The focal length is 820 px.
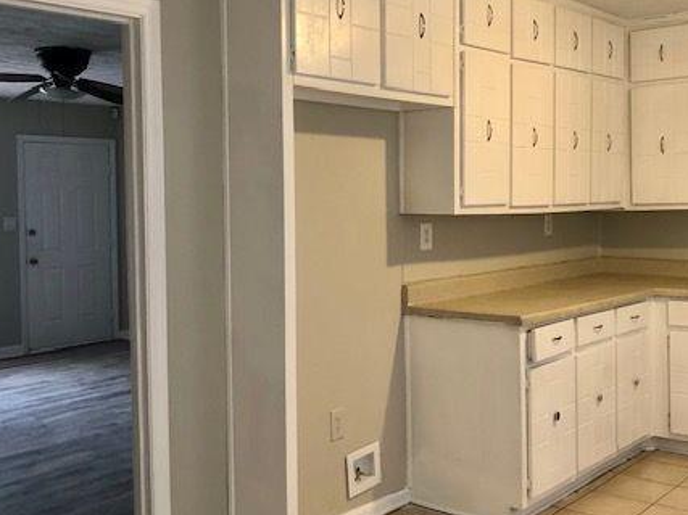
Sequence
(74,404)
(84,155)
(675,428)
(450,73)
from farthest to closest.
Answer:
(84,155) > (74,404) > (675,428) > (450,73)

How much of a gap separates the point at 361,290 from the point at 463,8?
1.21 m

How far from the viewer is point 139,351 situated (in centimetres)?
268

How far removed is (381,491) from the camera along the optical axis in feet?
11.3

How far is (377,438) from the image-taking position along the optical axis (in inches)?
134

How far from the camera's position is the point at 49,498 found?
387 cm

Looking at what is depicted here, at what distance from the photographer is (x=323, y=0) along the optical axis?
271 cm

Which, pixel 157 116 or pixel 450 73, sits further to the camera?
pixel 450 73

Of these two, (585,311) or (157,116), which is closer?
(157,116)

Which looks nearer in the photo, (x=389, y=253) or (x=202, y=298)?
(x=202, y=298)

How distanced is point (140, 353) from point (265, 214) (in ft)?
1.94

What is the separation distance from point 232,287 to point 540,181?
1.61m

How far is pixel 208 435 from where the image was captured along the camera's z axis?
2864mm

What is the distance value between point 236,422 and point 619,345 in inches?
74.4

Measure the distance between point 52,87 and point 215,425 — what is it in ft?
10.4

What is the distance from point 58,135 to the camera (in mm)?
7688

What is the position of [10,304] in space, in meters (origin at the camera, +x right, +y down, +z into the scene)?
(-2.94, 0.41, 7.46)

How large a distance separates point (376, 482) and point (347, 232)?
103cm

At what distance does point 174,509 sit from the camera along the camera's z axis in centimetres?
277

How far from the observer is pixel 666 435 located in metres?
4.08

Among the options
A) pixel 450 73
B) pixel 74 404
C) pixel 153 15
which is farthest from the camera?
pixel 74 404

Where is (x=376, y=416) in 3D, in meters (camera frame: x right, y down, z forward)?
(0.13, 0.65, 3.40)

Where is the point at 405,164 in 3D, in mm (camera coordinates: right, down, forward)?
(259, -391, 3451)
